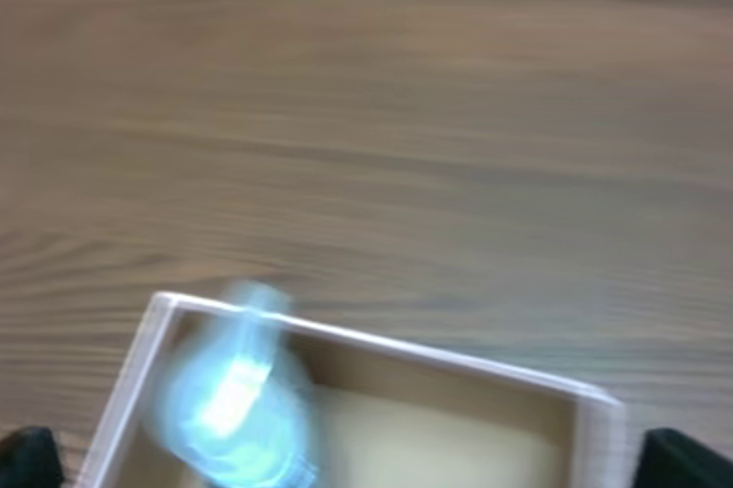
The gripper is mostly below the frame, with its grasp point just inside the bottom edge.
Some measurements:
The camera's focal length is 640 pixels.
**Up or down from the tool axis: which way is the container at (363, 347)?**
Down.

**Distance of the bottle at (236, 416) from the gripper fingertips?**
About 0.105 metres.

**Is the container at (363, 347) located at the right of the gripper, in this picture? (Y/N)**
Y.

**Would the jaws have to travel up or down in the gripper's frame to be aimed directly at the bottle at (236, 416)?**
Down.

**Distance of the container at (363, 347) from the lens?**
About 0.273 metres.

